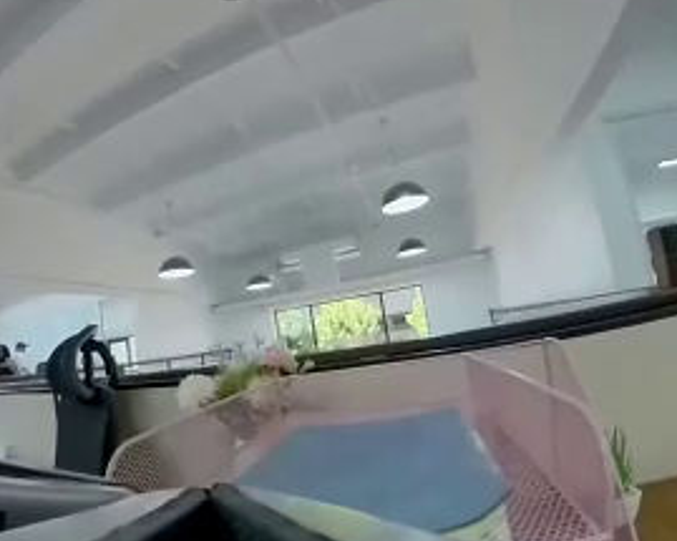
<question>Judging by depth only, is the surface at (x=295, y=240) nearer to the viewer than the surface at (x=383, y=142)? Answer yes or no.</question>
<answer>No.</answer>
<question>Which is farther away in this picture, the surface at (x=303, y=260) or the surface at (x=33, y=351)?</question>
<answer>The surface at (x=303, y=260).</answer>
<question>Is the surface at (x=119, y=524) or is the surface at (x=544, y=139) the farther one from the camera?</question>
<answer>The surface at (x=544, y=139).</answer>
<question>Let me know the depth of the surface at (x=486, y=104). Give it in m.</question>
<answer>4.10 m.</answer>
